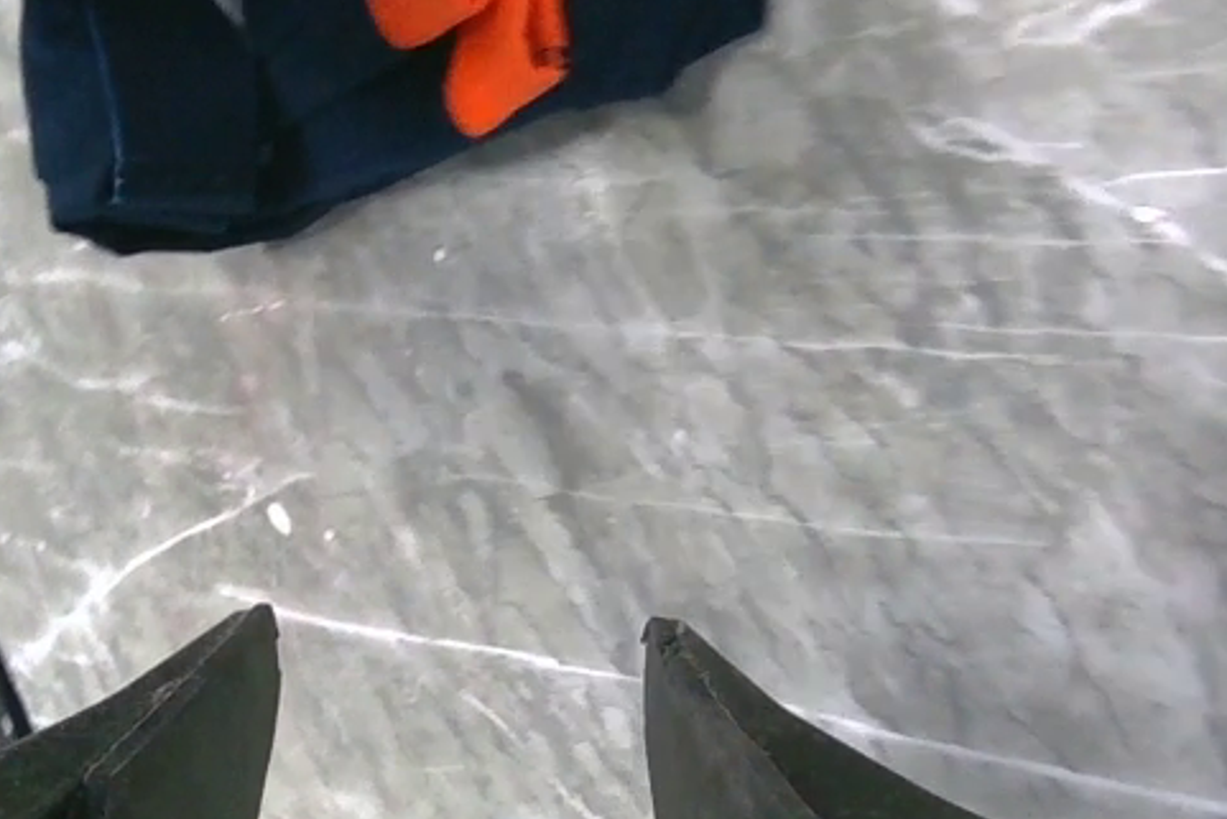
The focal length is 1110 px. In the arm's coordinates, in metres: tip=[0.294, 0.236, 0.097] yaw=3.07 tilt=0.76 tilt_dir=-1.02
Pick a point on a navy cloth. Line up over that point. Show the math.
Navy cloth: at (218, 128)
Going straight down, the gripper lands at: (680, 488)
Gap right in the picture ≈ -0.085 m
Gap up in the picture ≈ 0.069 m
Picture right, in the arm's axes = (cos(yaw), sin(yaw)) = (cos(3.07), sin(3.07)) = (-0.997, 0.072)
Picture up, in the arm's axes = (-sin(yaw), cos(yaw)) = (-0.072, -0.997)
Move = gap right × picture right + gap up × picture up = -0.085 × (-0.997, 0.072) + 0.069 × (-0.072, -0.997) = (0.080, -0.075) m
Target = tip + move = (0.294, 0.236) + (0.080, -0.075) = (0.374, 0.161) m
Length of the move = √(0.080² + (-0.075)²) = 0.110 m
Lined up before moving (within 0.02 m)? 0.110 ≥ 0.02, so no
